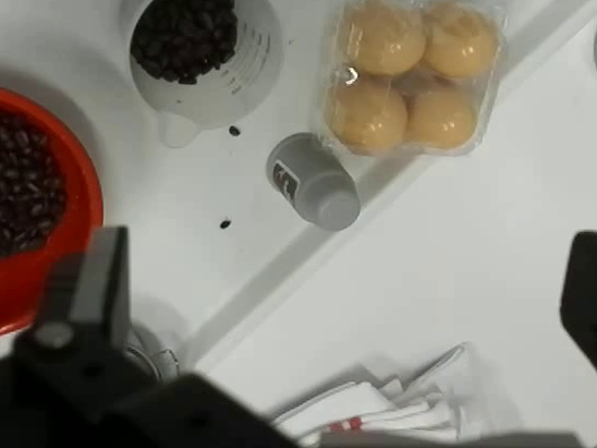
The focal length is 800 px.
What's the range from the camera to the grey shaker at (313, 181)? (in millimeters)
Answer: Roughly 509mm from the viewpoint.
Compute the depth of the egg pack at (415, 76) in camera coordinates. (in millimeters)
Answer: Close to 511mm.
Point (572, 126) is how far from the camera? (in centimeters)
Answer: Maybe 62.2cm.
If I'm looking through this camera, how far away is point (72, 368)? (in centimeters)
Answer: Estimated at 10.6cm.
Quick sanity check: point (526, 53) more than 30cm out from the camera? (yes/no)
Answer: yes
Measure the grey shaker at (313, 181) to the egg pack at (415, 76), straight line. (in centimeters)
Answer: Estimated: 9.2cm.
